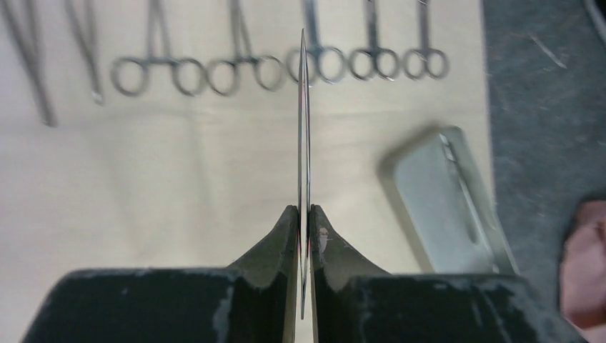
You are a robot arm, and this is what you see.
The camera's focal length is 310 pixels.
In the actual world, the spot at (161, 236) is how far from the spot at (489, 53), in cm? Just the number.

37

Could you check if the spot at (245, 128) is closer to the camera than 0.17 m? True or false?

false

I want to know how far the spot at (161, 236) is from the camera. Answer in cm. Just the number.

25

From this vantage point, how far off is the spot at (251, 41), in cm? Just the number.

25

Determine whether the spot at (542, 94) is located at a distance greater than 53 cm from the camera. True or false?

false

